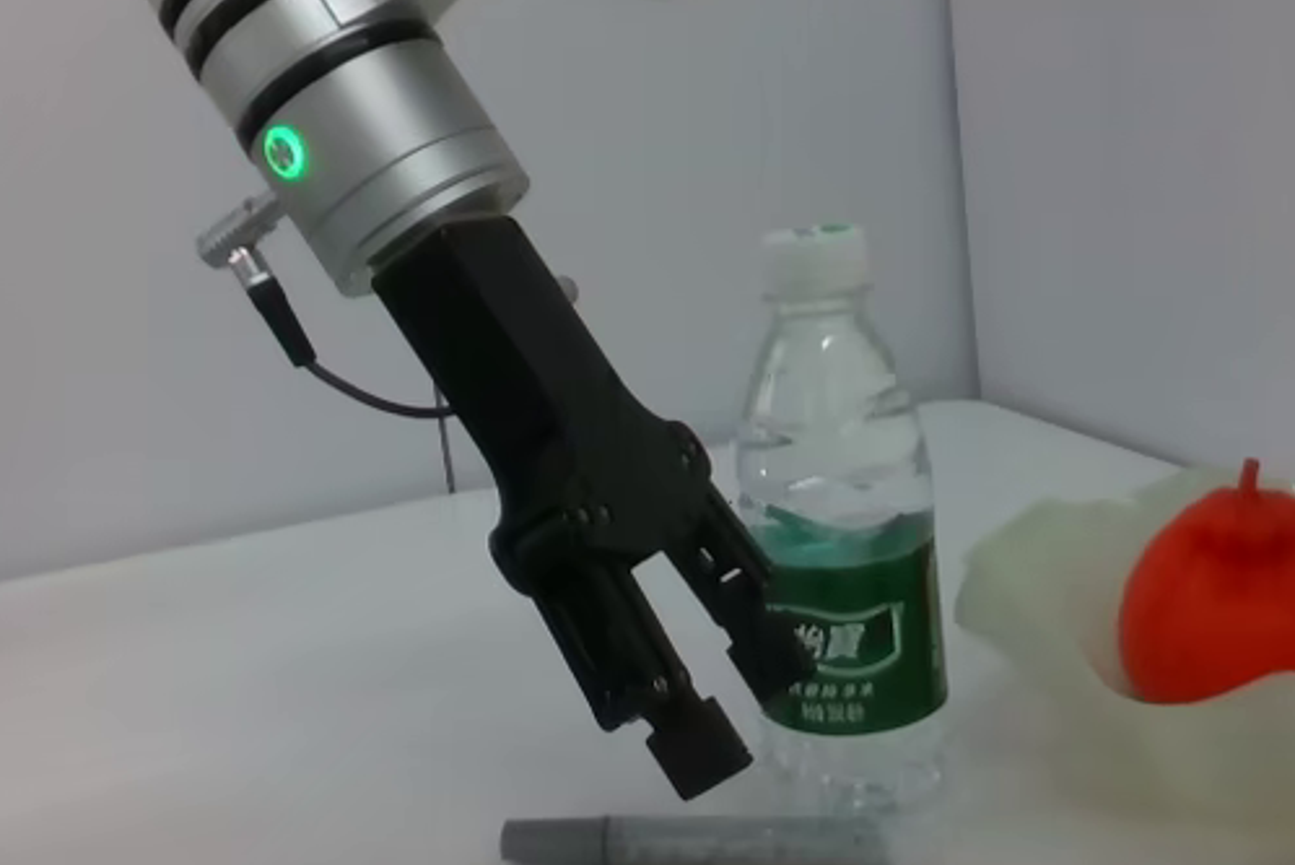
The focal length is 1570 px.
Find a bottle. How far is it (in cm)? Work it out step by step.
Location: (829, 455)
Endpoints: (817, 230), (859, 813)
Size in pixels = sqrt((859 - 817)^2 + (813 - 230)^2) = 585 px
Real size ≈ 17.8 cm
Distance from the camera = focal length * real size / size in pixels = 1570 * 17.8 / 585 = 47.8 cm
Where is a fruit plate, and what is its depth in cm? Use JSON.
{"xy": [1280, 754], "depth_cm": 41.5}
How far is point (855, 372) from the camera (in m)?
0.462
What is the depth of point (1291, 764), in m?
0.415
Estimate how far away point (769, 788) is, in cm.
51.0
